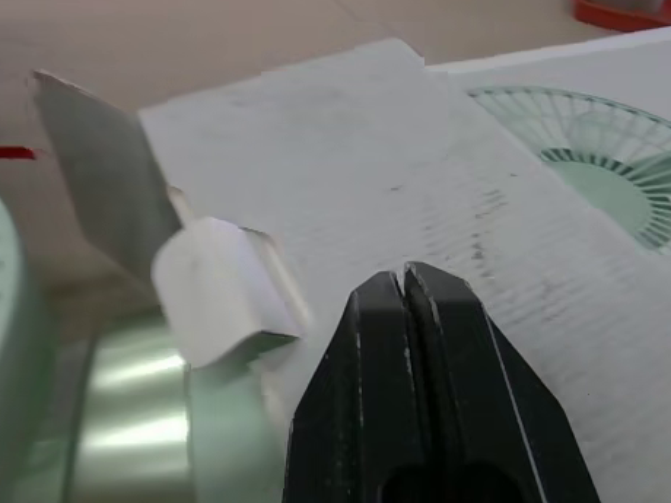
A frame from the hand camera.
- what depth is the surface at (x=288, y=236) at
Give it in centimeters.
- roughly 12.6 centimeters
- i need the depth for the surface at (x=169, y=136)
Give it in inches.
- roughly 6.0 inches
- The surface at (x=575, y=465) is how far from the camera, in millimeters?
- roughly 60 millimeters
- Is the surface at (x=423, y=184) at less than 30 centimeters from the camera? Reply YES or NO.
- YES
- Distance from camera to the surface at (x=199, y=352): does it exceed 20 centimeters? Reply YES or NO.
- NO
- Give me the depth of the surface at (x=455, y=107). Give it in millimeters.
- roughly 167 millimeters
